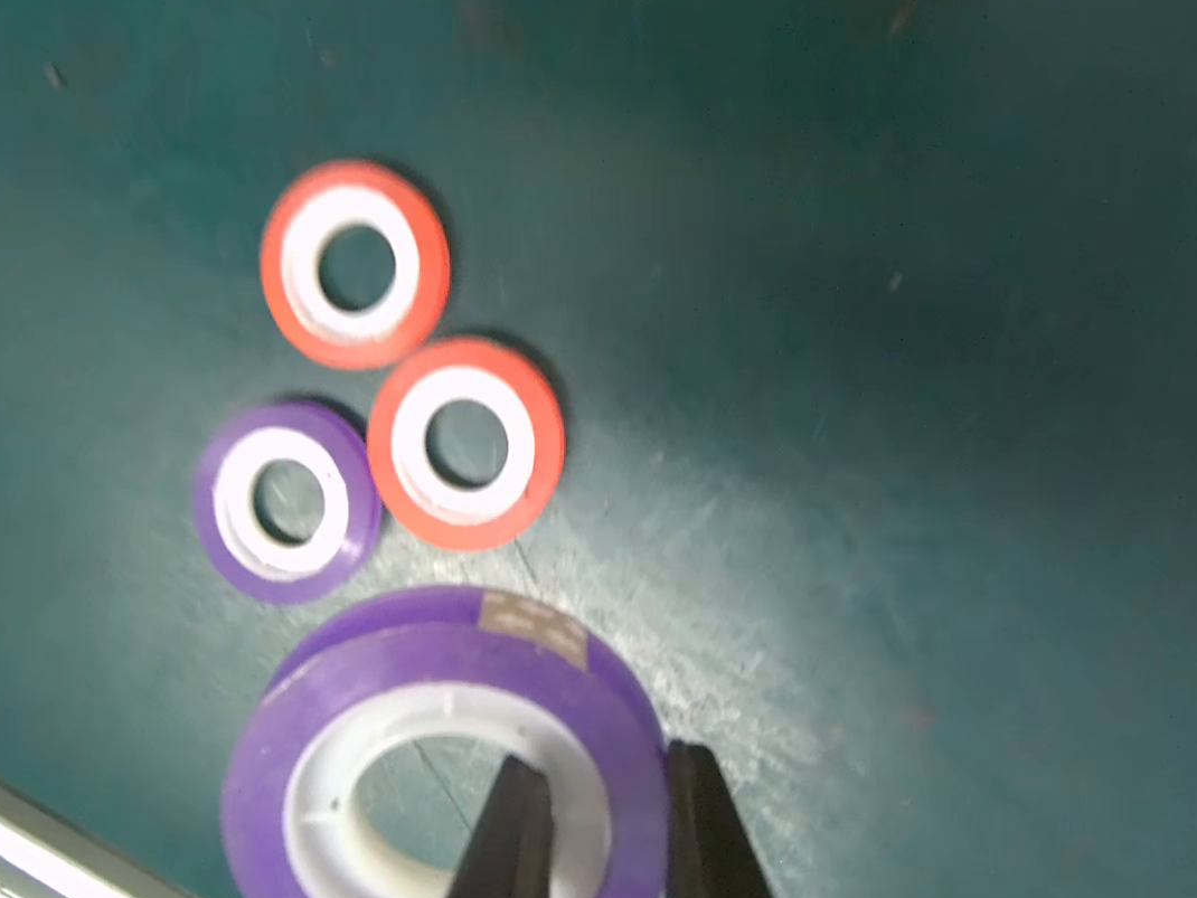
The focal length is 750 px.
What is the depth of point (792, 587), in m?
0.206
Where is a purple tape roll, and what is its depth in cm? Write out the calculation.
Location: (294, 432)
Edge pixels: (259, 409), (312, 598)
Span in pixels = sqrt((312 - 259)^2 + (598 - 409)^2) = 196 px
True span: about 5.3 cm
Depth = focal length * true span / span in pixels = 750 * 5.3 / 196 = 20.3 cm
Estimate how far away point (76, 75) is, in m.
0.225
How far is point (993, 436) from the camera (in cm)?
19.9
